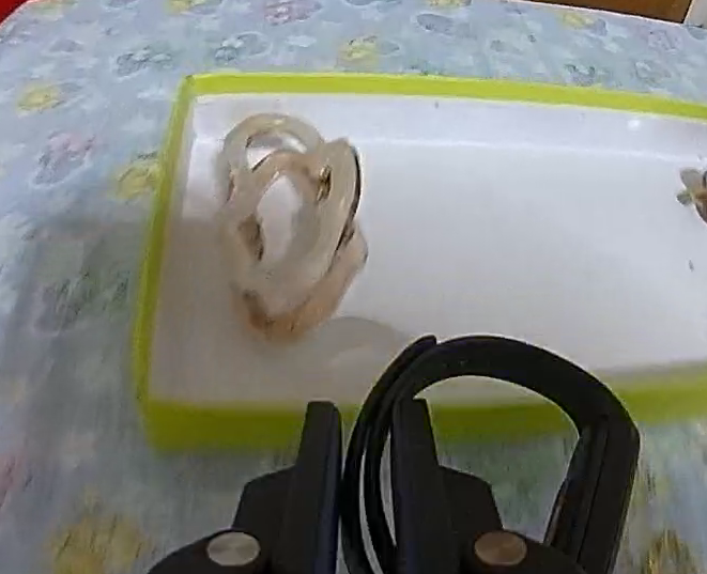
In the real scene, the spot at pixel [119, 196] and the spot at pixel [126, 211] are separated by 0.01 metres, point to point.
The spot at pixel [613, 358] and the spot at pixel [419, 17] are 0.24 metres apart.
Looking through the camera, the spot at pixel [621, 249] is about 0.26 metres away.
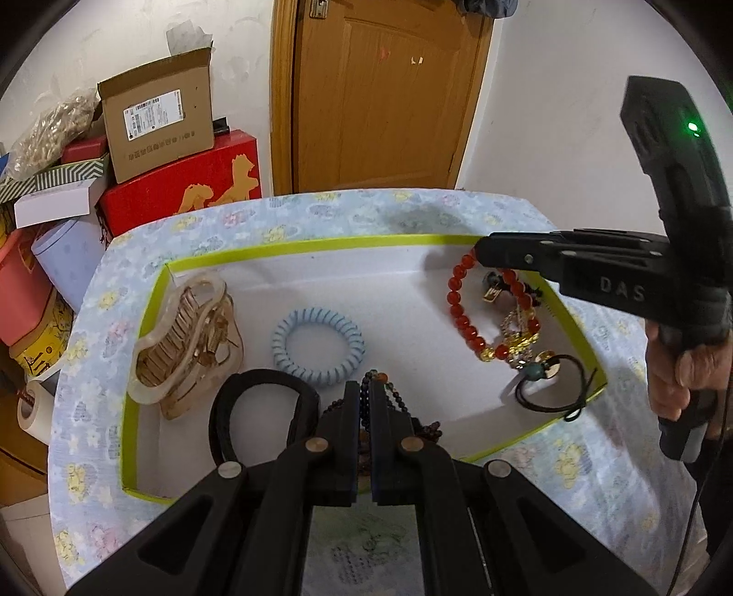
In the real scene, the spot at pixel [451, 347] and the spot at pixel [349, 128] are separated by 0.86 metres, point to point.
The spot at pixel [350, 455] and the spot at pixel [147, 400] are 0.10 metres apart.
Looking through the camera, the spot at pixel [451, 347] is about 0.18 metres away.
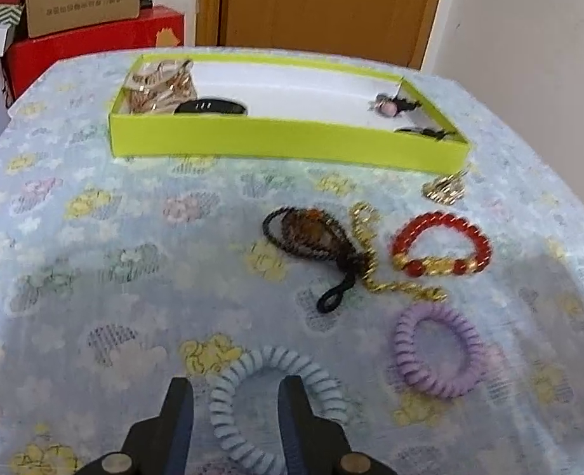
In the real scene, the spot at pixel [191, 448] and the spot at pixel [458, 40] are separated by 1.63 metres, point to point.
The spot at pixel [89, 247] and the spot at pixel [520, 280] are 0.27 metres apart.
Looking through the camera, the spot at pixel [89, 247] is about 0.19 metres away.
